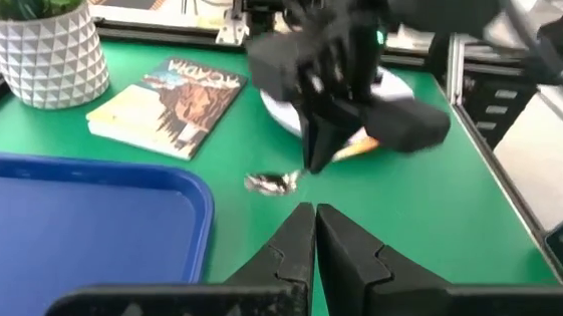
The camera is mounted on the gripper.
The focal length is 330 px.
**Question:** Work out whether pixel (105, 244) or pixel (221, 19) is the more distant one.
**Answer:** Of pixel (105, 244) and pixel (221, 19), the camera is farther from pixel (221, 19).

**Question:** Estimate how far from the lens pixel (86, 247) is. Round it.
**Answer:** Pixel (86, 247) sits 35 cm from the camera.

**Question:** How far does the camera sit from pixel (34, 136)? Round it.
**Answer:** Seen from the camera, pixel (34, 136) lies at a depth of 47 cm.

**Question:** How much distance separates the camera from pixel (177, 261)? Round it.
**Answer:** The distance from the camera to pixel (177, 261) is 35 cm.

**Question:** What depth does the camera see pixel (153, 122) at? Round it.
**Answer:** The depth at pixel (153, 122) is 50 cm.

**Question:** What depth does the camera see pixel (397, 202) at? Round it.
**Answer:** The distance between the lens and pixel (397, 202) is 45 cm.

